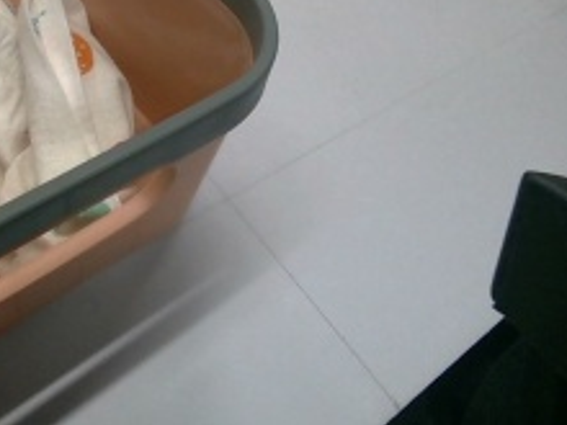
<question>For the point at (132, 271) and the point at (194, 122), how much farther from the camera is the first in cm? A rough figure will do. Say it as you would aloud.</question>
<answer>Seven centimetres</answer>
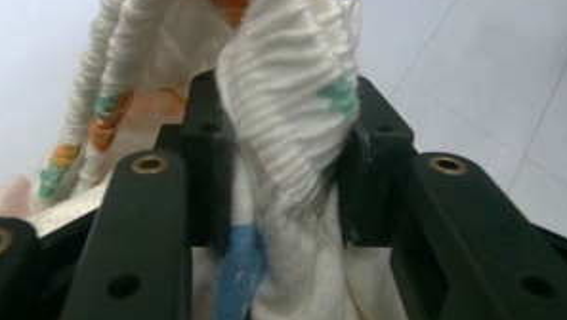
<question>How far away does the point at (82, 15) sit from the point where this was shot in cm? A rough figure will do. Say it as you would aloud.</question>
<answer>Twenty-seven centimetres</answer>
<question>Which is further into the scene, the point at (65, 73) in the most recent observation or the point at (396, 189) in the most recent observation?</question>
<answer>The point at (65, 73) in the most recent observation</answer>
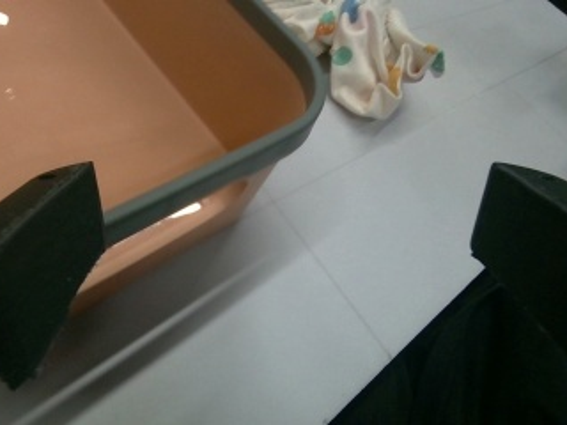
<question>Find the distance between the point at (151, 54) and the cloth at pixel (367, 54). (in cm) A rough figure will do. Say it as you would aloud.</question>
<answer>Sixteen centimetres</answer>
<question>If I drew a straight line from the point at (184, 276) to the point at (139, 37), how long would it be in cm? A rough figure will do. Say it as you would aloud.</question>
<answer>Seventeen centimetres</answer>
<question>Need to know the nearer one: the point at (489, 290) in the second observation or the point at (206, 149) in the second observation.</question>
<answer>The point at (489, 290) in the second observation</answer>
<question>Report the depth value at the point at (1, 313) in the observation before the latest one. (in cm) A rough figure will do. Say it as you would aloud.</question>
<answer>Five centimetres</answer>
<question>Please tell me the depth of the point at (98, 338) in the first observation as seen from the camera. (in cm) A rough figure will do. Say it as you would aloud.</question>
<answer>Nineteen centimetres</answer>
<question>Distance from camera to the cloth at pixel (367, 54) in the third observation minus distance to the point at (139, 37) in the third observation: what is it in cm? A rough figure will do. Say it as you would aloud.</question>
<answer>Four centimetres</answer>
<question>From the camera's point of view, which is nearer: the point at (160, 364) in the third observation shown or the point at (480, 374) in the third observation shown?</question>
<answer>The point at (160, 364) in the third observation shown</answer>
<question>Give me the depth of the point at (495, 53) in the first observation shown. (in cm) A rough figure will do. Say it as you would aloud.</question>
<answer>Thirty-five centimetres</answer>
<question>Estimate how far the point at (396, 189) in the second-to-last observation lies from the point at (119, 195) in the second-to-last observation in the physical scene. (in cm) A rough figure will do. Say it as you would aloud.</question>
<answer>Six centimetres</answer>
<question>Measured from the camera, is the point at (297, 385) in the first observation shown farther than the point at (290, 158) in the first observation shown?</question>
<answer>No</answer>
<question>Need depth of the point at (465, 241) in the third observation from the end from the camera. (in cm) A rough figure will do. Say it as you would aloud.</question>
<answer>Twenty-seven centimetres</answer>
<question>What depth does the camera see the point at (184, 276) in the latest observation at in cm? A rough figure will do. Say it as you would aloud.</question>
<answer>Nineteen centimetres</answer>
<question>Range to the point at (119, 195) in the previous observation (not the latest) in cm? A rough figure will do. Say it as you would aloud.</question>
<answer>Seven centimetres</answer>
